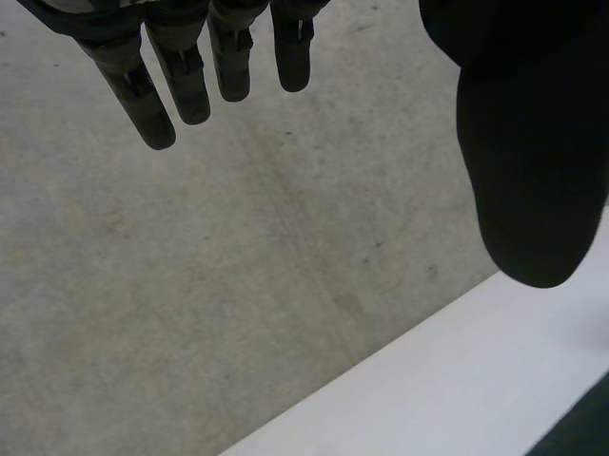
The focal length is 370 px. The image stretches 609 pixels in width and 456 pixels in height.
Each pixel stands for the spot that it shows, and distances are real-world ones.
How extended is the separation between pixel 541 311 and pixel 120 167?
67.2 cm

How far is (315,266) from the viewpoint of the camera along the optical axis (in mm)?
664

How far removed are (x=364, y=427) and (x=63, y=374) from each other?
1.450 ft

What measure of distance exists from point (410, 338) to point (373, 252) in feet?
0.546

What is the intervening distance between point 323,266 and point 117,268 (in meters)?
0.337

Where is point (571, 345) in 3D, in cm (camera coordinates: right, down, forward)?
(30.3, 13.0, 42.1)

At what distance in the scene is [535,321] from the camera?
0.507m

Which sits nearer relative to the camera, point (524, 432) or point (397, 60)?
point (524, 432)

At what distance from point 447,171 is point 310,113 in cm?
30.2

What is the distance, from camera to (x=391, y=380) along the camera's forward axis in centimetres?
55.1

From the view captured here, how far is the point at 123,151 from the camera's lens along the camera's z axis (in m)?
0.600

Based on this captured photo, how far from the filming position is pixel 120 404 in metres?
0.563

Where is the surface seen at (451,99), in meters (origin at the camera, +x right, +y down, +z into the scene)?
(0.307, -0.278, 0.780)

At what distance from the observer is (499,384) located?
42.0 cm

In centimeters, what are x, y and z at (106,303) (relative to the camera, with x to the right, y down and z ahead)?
(-30.7, 11.2, 57.2)

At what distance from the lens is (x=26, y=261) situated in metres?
0.550

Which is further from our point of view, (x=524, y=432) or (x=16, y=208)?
(x=16, y=208)

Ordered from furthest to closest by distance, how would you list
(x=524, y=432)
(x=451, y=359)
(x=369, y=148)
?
(x=369, y=148) > (x=451, y=359) > (x=524, y=432)

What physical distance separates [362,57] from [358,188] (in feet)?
0.875

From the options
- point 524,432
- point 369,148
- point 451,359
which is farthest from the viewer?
point 369,148

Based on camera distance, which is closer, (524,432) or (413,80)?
(524,432)

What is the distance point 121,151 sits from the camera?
59.9 cm

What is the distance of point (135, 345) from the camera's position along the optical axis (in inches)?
22.70
